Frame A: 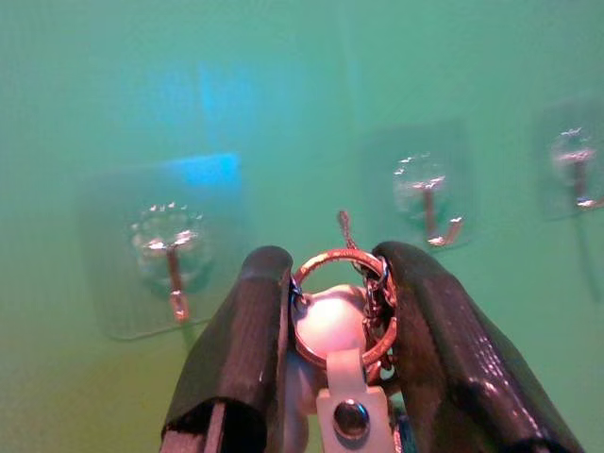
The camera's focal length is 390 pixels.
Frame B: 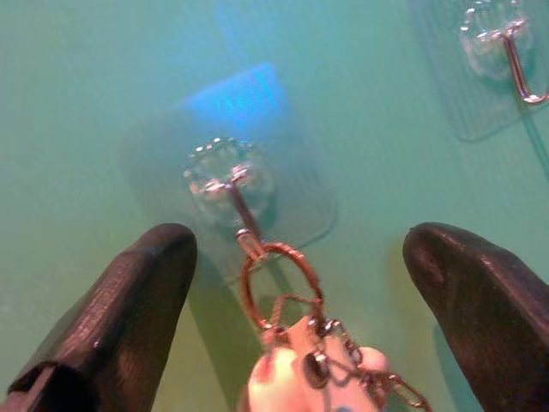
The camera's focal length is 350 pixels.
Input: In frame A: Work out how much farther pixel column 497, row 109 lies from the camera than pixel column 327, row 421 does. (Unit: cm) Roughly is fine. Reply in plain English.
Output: Looks like 10 cm.
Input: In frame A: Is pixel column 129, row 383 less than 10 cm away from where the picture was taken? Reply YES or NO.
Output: NO.
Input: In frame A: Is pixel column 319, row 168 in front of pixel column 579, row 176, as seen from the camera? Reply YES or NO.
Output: YES.
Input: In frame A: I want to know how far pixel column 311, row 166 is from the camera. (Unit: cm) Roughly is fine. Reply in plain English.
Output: Looks like 16 cm.
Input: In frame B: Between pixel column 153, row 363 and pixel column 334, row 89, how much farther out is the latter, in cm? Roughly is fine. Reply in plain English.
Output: I'd say 5 cm.
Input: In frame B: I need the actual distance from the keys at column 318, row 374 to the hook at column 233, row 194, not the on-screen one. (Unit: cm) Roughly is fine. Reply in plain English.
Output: They're about 6 cm apart.
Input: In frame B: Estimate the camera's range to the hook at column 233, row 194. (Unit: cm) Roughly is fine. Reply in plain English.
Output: It's 12 cm away.
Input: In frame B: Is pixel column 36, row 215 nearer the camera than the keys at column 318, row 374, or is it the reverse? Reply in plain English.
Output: That's the keys at column 318, row 374.
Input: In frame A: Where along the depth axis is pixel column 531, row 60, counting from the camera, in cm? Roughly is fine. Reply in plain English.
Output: It's about 18 cm away.
